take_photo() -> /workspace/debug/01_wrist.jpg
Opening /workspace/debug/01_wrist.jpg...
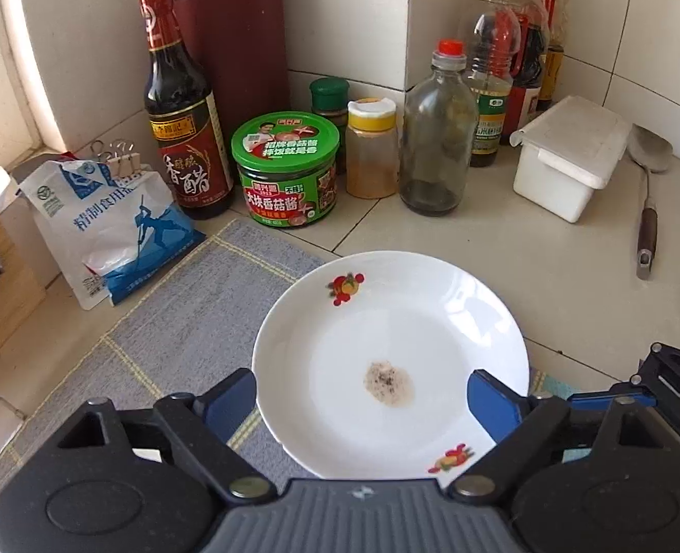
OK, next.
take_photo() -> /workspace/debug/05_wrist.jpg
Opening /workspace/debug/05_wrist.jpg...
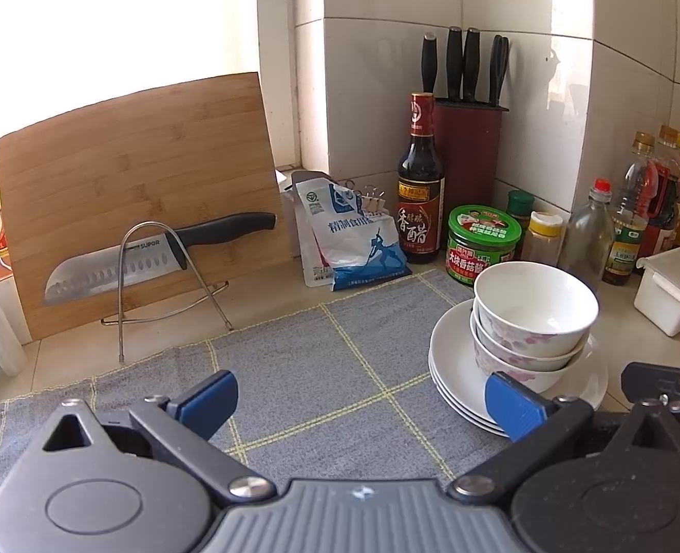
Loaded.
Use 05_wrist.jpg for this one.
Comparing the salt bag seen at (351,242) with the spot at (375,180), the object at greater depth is the spot at (375,180).
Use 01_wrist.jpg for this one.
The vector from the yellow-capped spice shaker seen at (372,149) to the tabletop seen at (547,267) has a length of 8.0 in.
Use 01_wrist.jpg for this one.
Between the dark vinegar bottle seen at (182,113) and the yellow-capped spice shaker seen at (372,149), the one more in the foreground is the dark vinegar bottle.
